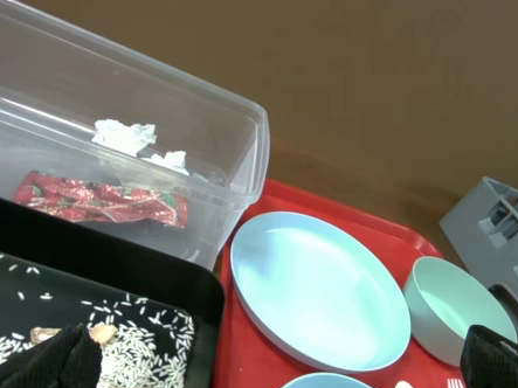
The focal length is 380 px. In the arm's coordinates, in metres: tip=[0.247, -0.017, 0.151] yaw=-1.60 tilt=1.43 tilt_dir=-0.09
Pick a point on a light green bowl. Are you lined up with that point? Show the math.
Light green bowl: at (450, 302)
Spot straight below the gripper: below the image
Error right in the image: about 0.279 m
Error up in the image: about 0.238 m
Image right, in the arm's axes = (cos(yaw), sin(yaw)) = (cos(-1.60), sin(-1.60)) = (-0.029, -1.000)
Image up, in the arm's axes = (-sin(yaw), cos(yaw)) = (1.000, -0.029)
Move = error right * image right + error up * image up = 0.279 * (-0.029, -1.000) + 0.238 * (1.000, -0.029) = (0.230, -0.286) m
Target = tip + move = (0.247, -0.017) + (0.230, -0.286) = (0.477, -0.303) m
Distance to move = sqrt(0.230^2 + (-0.286)^2) = 0.367 m
Lined up (within 0.02 m)? 0.367 >= 0.02, so no
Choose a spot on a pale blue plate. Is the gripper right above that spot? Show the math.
Pale blue plate: at (320, 296)
Spot straight below the gripper: below the image
Error right in the image: about 0.113 m
Error up in the image: about 0.194 m
Image right, in the arm's axes = (cos(yaw), sin(yaw)) = (cos(-1.60), sin(-1.60)) = (-0.029, -1.000)
Image up, in the arm's axes = (-sin(yaw), cos(yaw)) = (1.000, -0.029)
Move = error right * image right + error up * image up = 0.113 * (-0.029, -1.000) + 0.194 * (1.000, -0.029) = (0.191, -0.119) m
Target = tip + move = (0.247, -0.017) + (0.191, -0.119) = (0.438, -0.136) m
Distance to move = sqrt(0.191^2 + (-0.119)^2) = 0.225 m
Lined up (within 0.02 m)? 0.225 >= 0.02, so no
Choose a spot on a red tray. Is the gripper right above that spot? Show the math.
Red tray: at (255, 368)
Spot straight below the gripper: below the image
Error right in the image: about 0.054 m
Error up in the image: about 0.103 m
Image right, in the arm's axes = (cos(yaw), sin(yaw)) = (cos(-1.60), sin(-1.60)) = (-0.029, -1.000)
Image up, in the arm's axes = (-sin(yaw), cos(yaw)) = (1.000, -0.029)
Move = error right * image right + error up * image up = 0.054 * (-0.029, -1.000) + 0.103 * (1.000, -0.029) = (0.101, -0.057) m
Target = tip + move = (0.247, -0.017) + (0.101, -0.057) = (0.348, -0.074) m
Distance to move = sqrt(0.101^2 + (-0.057)^2) = 0.116 m
Lined up (within 0.02 m)? 0.116 >= 0.02, so no
